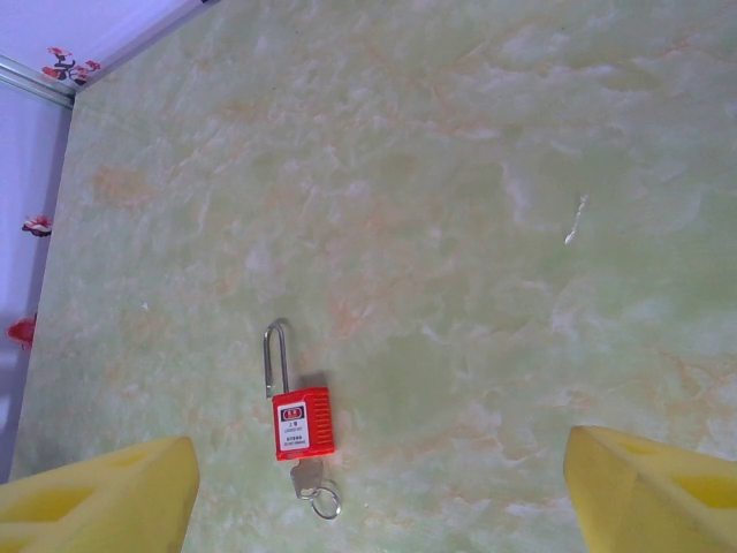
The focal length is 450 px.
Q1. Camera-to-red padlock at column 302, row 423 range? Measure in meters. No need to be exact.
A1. 0.30 m

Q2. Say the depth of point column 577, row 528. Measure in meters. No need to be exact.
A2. 0.22 m

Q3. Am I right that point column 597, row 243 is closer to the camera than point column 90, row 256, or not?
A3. Yep

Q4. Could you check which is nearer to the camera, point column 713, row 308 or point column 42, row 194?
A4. Point column 713, row 308

